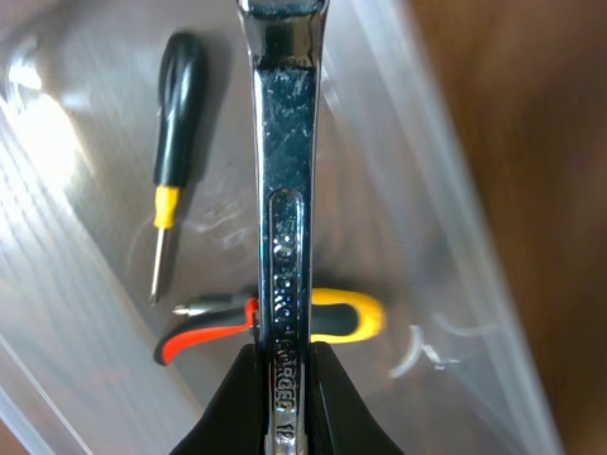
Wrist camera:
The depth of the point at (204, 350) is 25.9 centimetres.
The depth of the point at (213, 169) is 23.0 centimetres.
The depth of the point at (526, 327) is 28.2 centimetres.
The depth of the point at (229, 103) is 22.2 centimetres.
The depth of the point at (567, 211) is 26.2 centimetres.
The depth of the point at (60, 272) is 23.5 centimetres.
